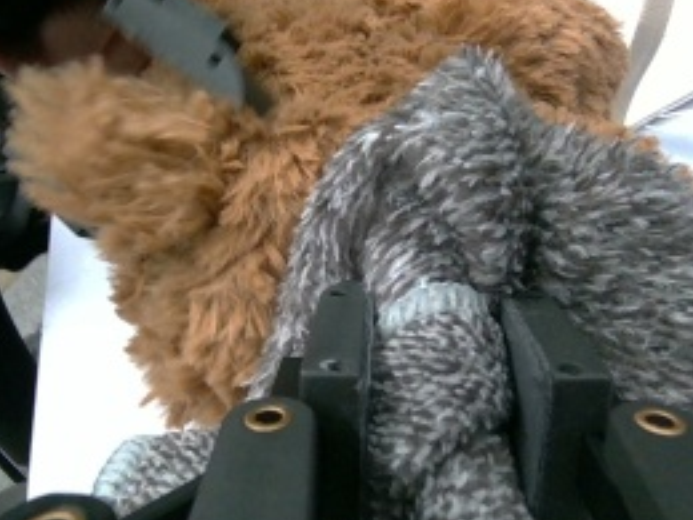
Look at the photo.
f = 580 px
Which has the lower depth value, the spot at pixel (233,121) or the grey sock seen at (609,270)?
grey sock seen at (609,270)
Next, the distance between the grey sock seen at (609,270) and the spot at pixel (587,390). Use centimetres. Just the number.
3.4
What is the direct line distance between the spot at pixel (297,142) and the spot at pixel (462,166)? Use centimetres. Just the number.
7.2
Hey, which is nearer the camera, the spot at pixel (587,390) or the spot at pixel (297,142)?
spot at pixel (587,390)
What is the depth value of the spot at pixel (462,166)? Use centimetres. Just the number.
9.3
